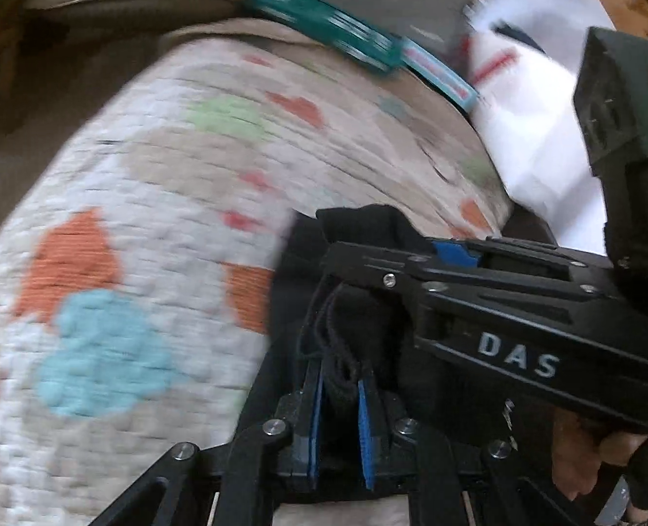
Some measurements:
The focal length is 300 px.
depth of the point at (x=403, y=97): 53.2 cm
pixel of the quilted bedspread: (x=114, y=235)
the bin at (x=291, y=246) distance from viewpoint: Not in this picture
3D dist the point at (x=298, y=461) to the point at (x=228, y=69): 42.9 cm
